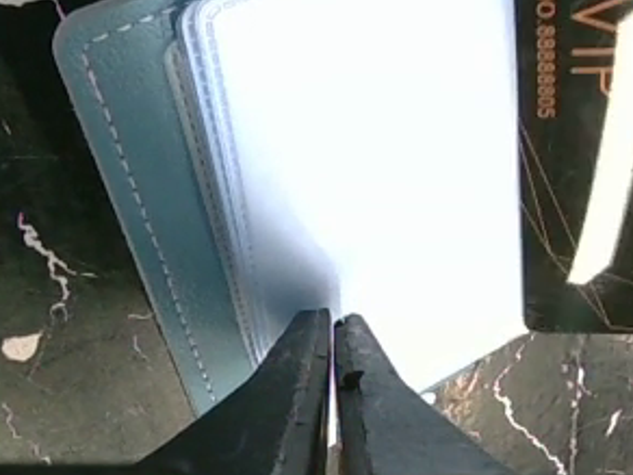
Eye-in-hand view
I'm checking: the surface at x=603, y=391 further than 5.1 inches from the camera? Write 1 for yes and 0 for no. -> 1
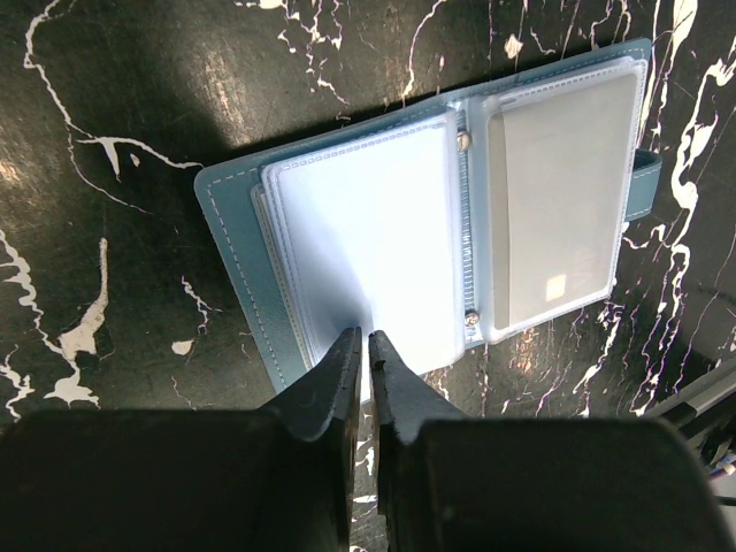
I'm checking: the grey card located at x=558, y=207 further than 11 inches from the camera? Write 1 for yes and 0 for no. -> 0
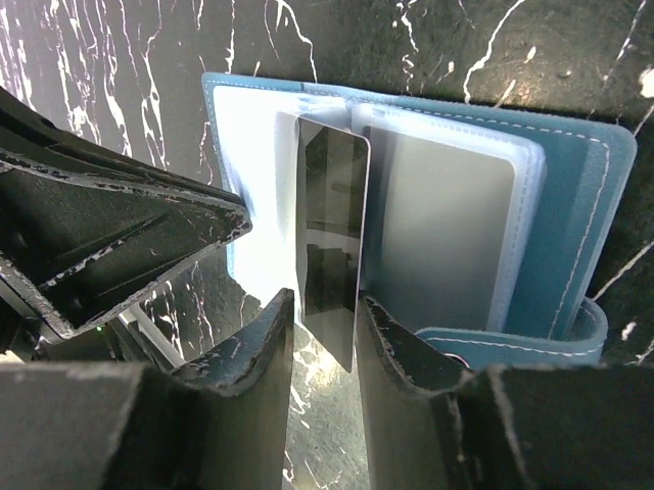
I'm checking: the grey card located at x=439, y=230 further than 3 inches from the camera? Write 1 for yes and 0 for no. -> 1
